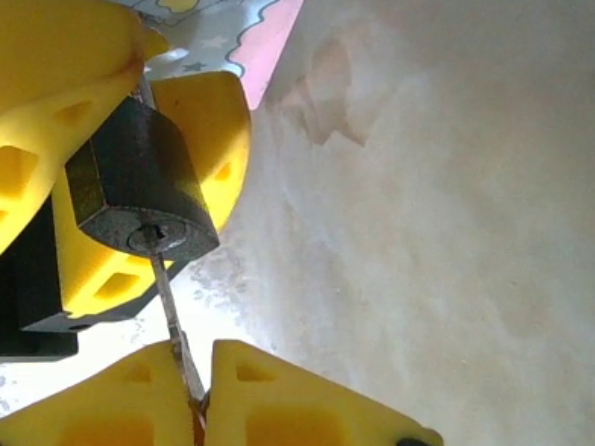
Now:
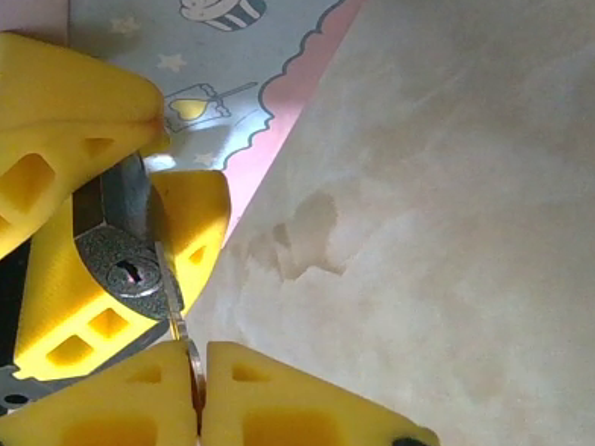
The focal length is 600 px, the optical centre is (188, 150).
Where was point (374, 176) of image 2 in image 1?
[384, 19]
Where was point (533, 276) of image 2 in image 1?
[583, 180]
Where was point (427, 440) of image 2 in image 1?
on the gripper
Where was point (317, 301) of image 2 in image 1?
[346, 173]
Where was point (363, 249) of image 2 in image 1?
[382, 116]
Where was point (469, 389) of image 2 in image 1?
[507, 313]
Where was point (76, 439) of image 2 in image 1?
on the gripper
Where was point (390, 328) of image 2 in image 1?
[418, 219]
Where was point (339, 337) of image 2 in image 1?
[369, 220]
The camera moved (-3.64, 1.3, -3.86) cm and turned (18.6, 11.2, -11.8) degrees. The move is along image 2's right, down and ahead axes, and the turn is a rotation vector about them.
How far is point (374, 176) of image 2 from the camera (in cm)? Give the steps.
In image 1: (384, 19)
Lens distortion: small
With the camera's turn undone = (384, 19) rotated by (-18.6, -11.2, 11.8) degrees = (261, 246)
Parallax in x = 261 − 374 = -113 px
Pixels from centre = 261 − 188 = 73 px
Depth = (focal length × move right − pixels from centre × move ahead) / parallax = (600 × (-3.64) − 73 × (-3.86)) / (-113) = (-2184 − (-281.78)) / (-113) = -1902.22 / (-113) = 16.8 cm
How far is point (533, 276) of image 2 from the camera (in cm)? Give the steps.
In image 1: (583, 180)
Lens distortion: small
With the camera's turn undone = (583, 180) rotated by (-18.6, -11.2, 11.8) degrees = (425, 441)
Parallax in y = 441 − 276 = 165 px
Pixels from centre = 441 − 150 = 291 px
Depth = (focal length × move down − pixels from centre × move ahead) / parallax = (600 × 1.3 − 291 × (-3.86)) / 165 = (780 − (-1123.26)) / 165 = 1903.26 / 165 = 11.5 cm
